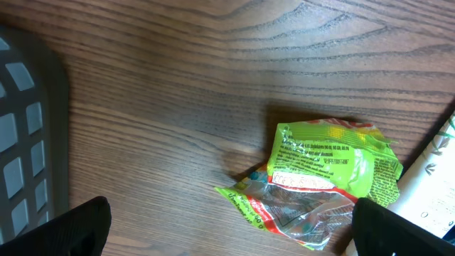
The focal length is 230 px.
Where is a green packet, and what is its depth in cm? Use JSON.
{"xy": [334, 166], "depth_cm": 16.0}
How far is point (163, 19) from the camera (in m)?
0.179
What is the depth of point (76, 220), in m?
0.075
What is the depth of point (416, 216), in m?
0.207
